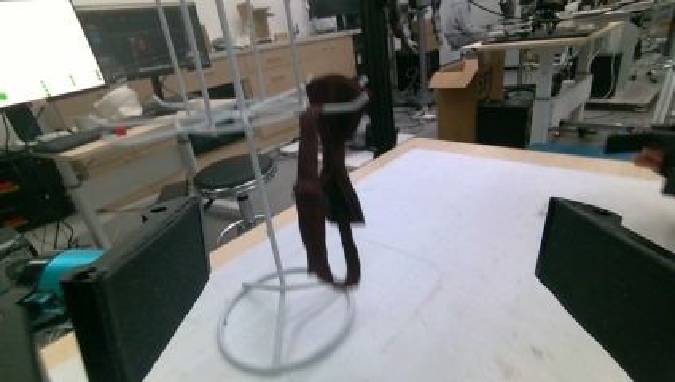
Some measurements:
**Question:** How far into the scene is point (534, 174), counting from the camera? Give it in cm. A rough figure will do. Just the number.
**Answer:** 55

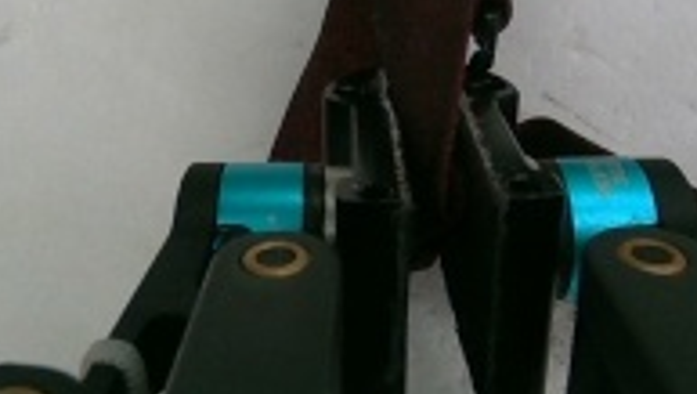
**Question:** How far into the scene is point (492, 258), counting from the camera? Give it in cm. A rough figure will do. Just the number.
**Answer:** 8

